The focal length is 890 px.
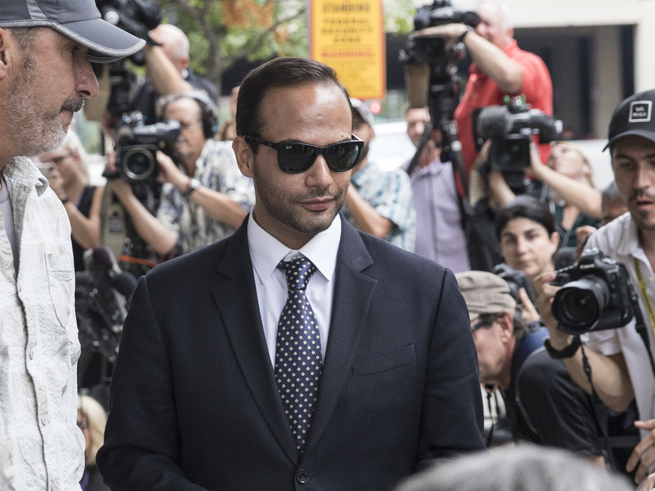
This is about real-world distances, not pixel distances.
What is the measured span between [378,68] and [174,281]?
5.68 metres

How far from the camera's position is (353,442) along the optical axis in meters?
2.24

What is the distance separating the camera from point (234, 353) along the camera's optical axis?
90.7 inches

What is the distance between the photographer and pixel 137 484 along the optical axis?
2.25 metres

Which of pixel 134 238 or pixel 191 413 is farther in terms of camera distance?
pixel 134 238

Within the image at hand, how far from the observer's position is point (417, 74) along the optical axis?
541 centimetres

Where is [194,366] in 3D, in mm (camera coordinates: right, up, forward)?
(-345, -315, 2316)

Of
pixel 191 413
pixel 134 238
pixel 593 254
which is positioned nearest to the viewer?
pixel 191 413

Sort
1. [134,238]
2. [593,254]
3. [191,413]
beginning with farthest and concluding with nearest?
[134,238]
[593,254]
[191,413]

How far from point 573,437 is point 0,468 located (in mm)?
2549

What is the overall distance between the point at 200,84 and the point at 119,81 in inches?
32.7

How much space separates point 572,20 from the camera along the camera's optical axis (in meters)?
23.5

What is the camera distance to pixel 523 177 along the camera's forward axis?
5.15 meters

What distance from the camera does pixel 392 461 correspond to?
89.9 inches

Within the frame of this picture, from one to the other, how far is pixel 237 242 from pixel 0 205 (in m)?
0.65

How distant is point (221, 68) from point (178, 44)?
11.8 meters

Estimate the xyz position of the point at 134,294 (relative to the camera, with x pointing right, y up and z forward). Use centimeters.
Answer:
(-52, -13, 241)

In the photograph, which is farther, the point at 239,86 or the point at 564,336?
the point at 564,336

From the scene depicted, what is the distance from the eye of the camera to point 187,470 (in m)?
2.33

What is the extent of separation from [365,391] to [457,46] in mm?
3412

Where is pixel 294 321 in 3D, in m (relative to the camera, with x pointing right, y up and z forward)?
(-0.09, -0.20, 2.33)

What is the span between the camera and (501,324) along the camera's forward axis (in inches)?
161

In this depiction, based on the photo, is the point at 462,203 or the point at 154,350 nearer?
the point at 154,350
